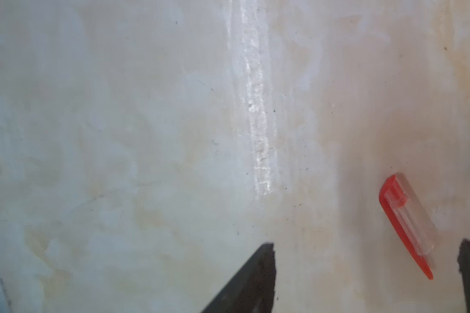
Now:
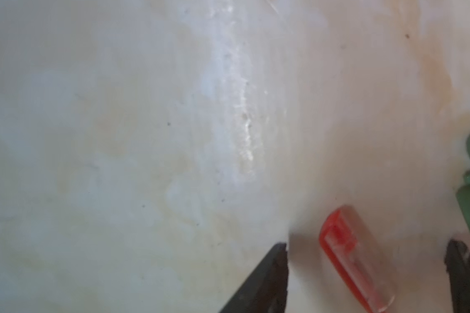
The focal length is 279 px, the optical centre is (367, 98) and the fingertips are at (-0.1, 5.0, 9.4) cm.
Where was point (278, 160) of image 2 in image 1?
[350, 138]
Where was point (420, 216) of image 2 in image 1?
[453, 181]
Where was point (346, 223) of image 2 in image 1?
[399, 185]
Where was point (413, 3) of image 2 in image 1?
[450, 26]
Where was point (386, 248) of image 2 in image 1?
[427, 207]
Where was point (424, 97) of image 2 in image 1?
[456, 91]
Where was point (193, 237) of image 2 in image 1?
[281, 199]
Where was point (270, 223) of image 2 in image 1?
[341, 188]
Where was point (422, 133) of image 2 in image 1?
[455, 117]
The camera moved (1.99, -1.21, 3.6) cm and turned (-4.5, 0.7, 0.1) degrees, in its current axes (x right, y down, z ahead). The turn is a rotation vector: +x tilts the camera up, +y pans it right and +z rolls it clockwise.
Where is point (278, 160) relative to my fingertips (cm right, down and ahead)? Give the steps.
In image 1: (350, 138)
Lens distortion: small
With the camera's turn undone = (350, 138) rotated by (4.5, -0.7, -0.1) degrees = (347, 116)
Shift in x = 347 − 278 = 69 px
Pixels from centre = 347 − 367 = -20 px
Depth = (focal length × move right − pixels from centre × move ahead) ÷ shift = (279 × 1.99 − (-20) × 3.6) ÷ 69 = (555.21 − (-72)) ÷ 69 = 627.21 ÷ 69 = 9.1 cm
Right of the camera = (x − centre x) × depth ÷ focal length = (278 − 367) × 9.1 ÷ 279 = -2.9 cm
Down from the camera = (y − centre y) × depth ÷ focal length = (160 − 98) × 9.1 ÷ 279 = 2.0 cm
From the fingertips = (right, down, depth) − fingertips = (-2.9, 2.0, 9.1) − (-0.1, 5.0, 9.4) = (-2.8, -3.0, -0.3) cm
Between the fingers? no
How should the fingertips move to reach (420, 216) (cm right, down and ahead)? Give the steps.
In image 1: (453, 181)
Lens distortion: small
With the camera's turn undone = (453, 181) rotated by (4.5, -0.7, -0.1) degrees = (448, 157)
Shift in y = 157 − 216 = -59 px
Pixels from centre = 157 − 98 = 59 px
Depth = (focal length × move down − pixels from centre × move ahead) ÷ shift = (279 × (-1.21) − 59 × 3.6) ÷ (-59) = (-337.59 − 212.4) ÷ (-59) = -549.99 ÷ (-59) = 9.3 cm
Right of the camera ≈ 1.8 cm
Down from the camera ≈ 3.7 cm
From the fingertips = (right, down, depth) − fingertips = (1.8, 3.7, 9.3) − (-0.1, 5.0, 9.4) = (1.9, -1.3, -0.1) cm
Between the fingers? maybe
